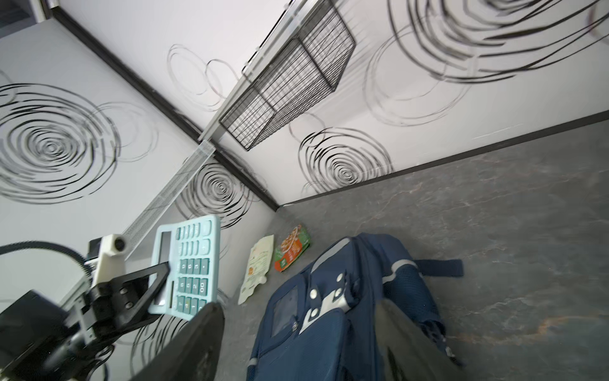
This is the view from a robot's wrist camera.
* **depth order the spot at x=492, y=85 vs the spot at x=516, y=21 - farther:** the spot at x=492, y=85
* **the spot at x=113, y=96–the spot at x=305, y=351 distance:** 918 millimeters
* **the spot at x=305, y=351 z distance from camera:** 268 millimeters
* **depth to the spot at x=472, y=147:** 465 millimeters
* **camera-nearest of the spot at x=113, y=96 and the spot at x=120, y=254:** the spot at x=120, y=254
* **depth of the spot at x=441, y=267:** 348 millimeters
